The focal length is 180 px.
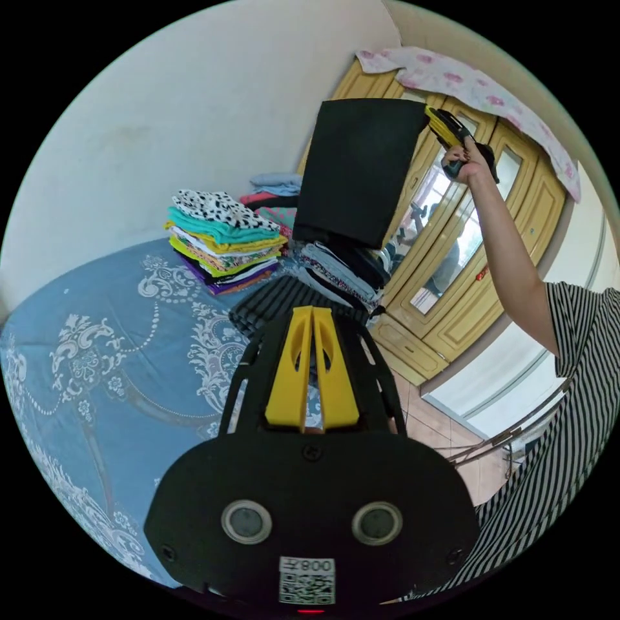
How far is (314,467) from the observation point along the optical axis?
4.3 cm

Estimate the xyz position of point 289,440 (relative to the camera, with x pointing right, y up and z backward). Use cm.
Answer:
(-0.8, -4.0, -5.0)

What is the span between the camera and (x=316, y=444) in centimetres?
4.9

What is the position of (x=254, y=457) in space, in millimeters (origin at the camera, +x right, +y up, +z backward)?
(-19, -44, -45)

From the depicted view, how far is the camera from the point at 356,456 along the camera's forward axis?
45 mm

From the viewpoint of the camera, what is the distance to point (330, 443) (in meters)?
0.049

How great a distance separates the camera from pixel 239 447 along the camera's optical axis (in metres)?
0.047

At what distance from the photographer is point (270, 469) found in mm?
42

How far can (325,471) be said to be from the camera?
42 mm

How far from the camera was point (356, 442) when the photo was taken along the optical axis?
49mm

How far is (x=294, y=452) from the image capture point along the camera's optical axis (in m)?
0.047
